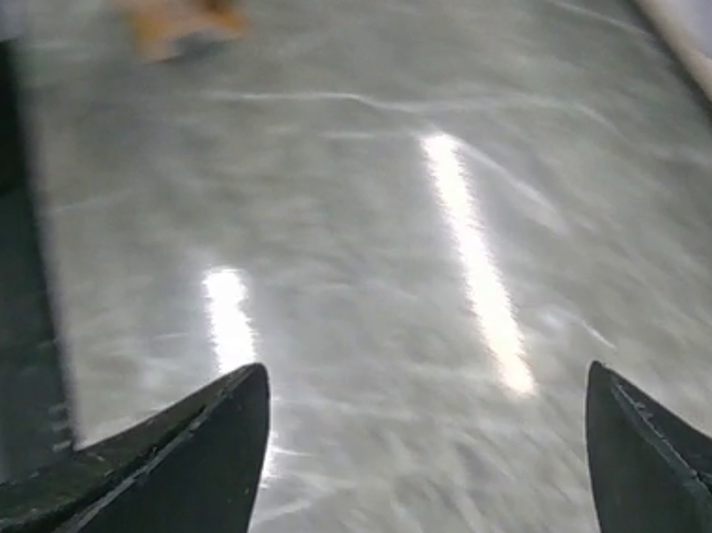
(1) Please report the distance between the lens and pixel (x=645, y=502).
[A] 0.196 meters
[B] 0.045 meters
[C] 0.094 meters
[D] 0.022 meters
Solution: [C] 0.094 meters
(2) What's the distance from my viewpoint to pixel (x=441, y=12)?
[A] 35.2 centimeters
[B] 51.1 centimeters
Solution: [B] 51.1 centimeters
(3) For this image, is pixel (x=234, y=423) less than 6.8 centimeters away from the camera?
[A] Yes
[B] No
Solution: [B] No
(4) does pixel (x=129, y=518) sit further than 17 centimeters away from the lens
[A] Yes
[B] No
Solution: [B] No
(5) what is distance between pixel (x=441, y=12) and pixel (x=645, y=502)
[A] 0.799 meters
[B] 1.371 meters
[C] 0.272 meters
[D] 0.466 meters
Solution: [D] 0.466 meters
